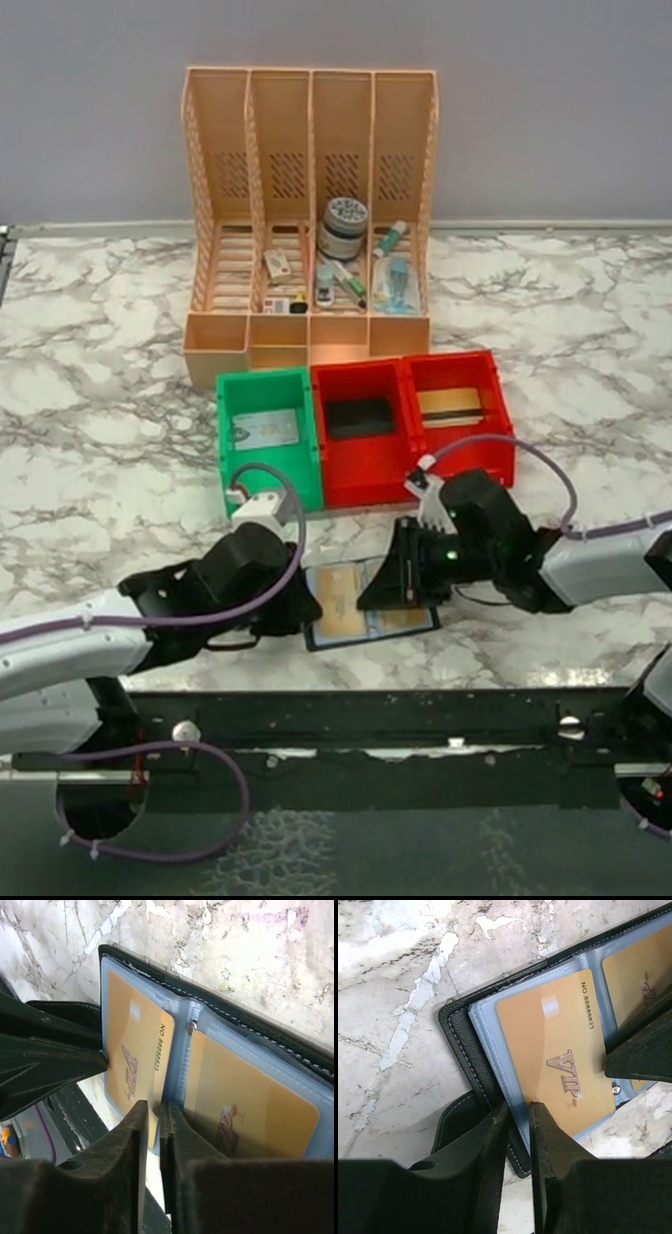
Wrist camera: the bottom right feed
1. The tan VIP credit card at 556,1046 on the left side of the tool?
no
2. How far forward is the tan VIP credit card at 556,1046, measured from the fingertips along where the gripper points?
Projected onto the approach axis, the distance from the fingertips to the tan VIP credit card at 556,1046 comes to 1.0 inches.
